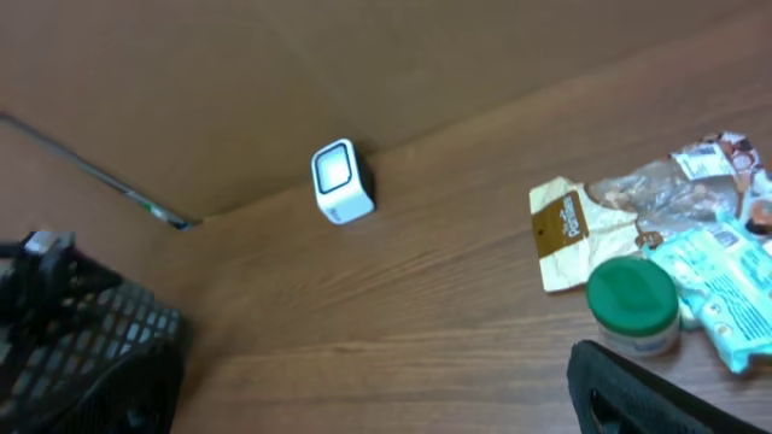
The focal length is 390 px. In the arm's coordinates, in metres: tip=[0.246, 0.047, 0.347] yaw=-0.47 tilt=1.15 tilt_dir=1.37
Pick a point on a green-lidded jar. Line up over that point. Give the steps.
Green-lidded jar: pixel (633, 305)
Spot straight below the gripper: below the picture
Gap right in the picture: about 0.071 m
Gap up in the picture: about 0.105 m
Picture right, in the arm's axes = (cos(yaw), sin(yaw)) = (cos(-0.47), sin(-0.47)) = (0.892, -0.453)
Picture up, in the arm's axes = (-sin(yaw), cos(yaw)) = (0.453, 0.892)
Move = gap right * picture right + gap up * picture up = 0.071 * (0.892, -0.453) + 0.105 * (0.453, 0.892) = (0.111, 0.061) m
New position = tip + move = (0.246, 0.047) + (0.111, 0.061) = (0.357, 0.108) m
Length of the move = sqrt(0.111^2 + 0.061^2) = 0.127 m
Already lined up (within 0.02 m)? 0.127 >= 0.02, so no
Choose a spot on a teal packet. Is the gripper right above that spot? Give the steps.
Teal packet: pixel (727, 283)
Spot straight below the gripper: below the picture
Gap right in the picture: about 0.144 m
Gap up in the picture: about 0.121 m
Picture right, in the arm's axes = (cos(yaw), sin(yaw)) = (cos(-0.47), sin(-0.47)) = (0.892, -0.453)
Picture up, in the arm's axes = (-sin(yaw), cos(yaw)) = (0.453, 0.892)
Move = gap right * picture right + gap up * picture up = 0.144 * (0.892, -0.453) + 0.121 * (0.453, 0.892) = (0.183, 0.043) m
New position = tip + move = (0.246, 0.047) + (0.183, 0.043) = (0.429, 0.090) m
Length of the move = sqrt(0.183^2 + 0.043^2) = 0.188 m
Lined up (within 0.02 m)? 0.188 >= 0.02, so no
